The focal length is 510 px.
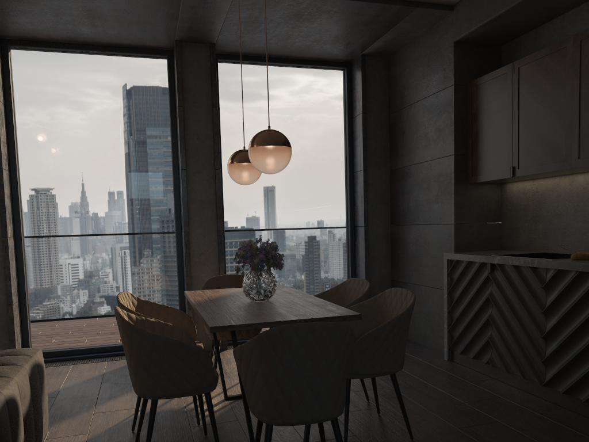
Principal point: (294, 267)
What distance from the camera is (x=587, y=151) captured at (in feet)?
10.7

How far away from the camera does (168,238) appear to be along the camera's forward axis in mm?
5190

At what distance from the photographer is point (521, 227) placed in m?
4.36

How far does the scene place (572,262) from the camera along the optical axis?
10.3 feet

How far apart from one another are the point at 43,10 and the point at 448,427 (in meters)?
4.33

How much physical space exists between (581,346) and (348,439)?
1.56 meters

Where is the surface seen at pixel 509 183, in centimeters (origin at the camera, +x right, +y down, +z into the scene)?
(189, -74, 447)

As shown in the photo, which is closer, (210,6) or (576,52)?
(576,52)

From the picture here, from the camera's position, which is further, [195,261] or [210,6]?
[195,261]

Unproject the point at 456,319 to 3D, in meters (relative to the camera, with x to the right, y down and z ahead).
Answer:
(1.38, 0.44, 4.32)

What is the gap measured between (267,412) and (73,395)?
2340mm

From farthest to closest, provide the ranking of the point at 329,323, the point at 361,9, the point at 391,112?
the point at 391,112 > the point at 361,9 > the point at 329,323

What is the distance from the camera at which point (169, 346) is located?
2.45m

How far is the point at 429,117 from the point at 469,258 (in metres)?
1.50

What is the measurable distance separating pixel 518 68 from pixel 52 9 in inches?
145

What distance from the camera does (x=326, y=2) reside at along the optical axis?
4.07 meters

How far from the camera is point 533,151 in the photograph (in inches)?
146

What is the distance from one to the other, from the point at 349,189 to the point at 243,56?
179 cm

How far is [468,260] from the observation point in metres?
4.15

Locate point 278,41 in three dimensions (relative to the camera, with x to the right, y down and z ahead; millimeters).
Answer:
(-152, -2182, 4897)

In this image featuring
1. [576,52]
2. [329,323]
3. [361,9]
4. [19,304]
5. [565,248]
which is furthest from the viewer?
[19,304]

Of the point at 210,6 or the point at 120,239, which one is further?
the point at 120,239

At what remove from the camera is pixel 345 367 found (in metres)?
2.18
